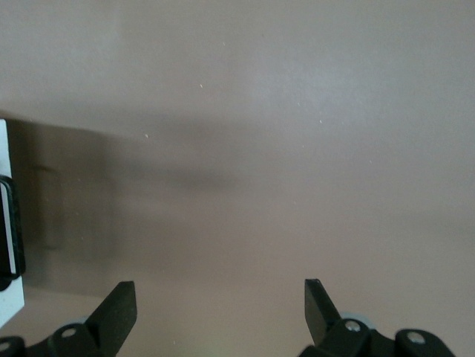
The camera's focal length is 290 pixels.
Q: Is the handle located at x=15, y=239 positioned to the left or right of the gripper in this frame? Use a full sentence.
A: To line up with the handle located at x=15, y=239, the gripper must shift left.
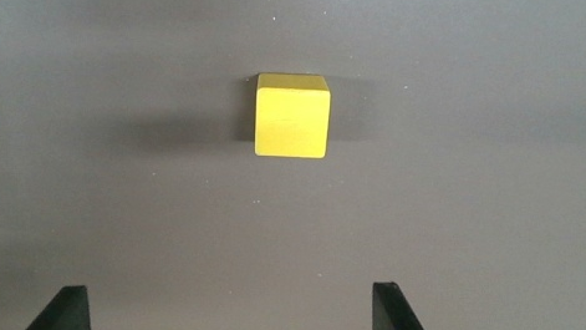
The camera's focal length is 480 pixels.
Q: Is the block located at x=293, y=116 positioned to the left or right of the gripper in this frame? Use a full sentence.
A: To line up with the block located at x=293, y=116, the gripper must shift right.
